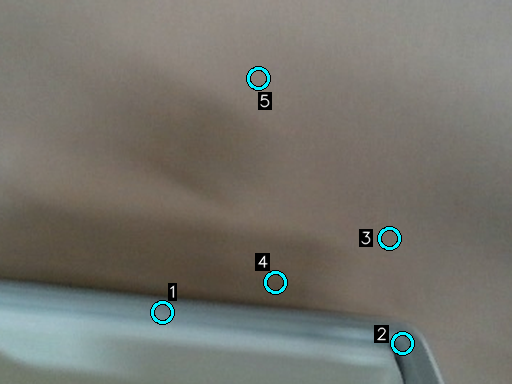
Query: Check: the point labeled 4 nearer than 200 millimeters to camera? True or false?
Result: false
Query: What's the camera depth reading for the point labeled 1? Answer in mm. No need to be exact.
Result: 296 millimeters.
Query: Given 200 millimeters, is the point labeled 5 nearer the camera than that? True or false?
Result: false
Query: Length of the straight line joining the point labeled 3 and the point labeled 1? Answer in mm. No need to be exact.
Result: I get 125 millimeters.
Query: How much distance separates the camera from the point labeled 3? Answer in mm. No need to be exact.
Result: The camera is 288 millimeters from the point labeled 3.
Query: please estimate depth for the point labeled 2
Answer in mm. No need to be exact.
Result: Estimated at 303 millimeters.
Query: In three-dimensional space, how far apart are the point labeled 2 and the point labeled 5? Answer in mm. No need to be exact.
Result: Just about 164 millimeters.
